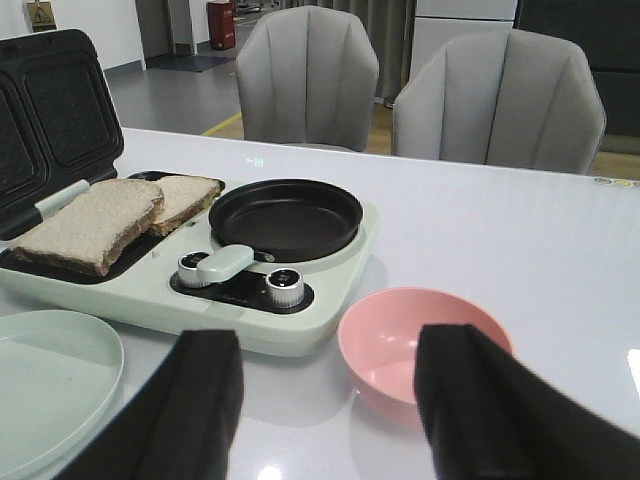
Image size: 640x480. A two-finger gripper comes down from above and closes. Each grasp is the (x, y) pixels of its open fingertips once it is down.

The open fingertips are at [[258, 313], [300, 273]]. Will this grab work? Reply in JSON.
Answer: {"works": true}

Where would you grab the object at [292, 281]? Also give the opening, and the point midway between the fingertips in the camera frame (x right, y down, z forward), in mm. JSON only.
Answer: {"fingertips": [[260, 293], [311, 297]], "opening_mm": 44, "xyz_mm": [-27, 57, 419]}

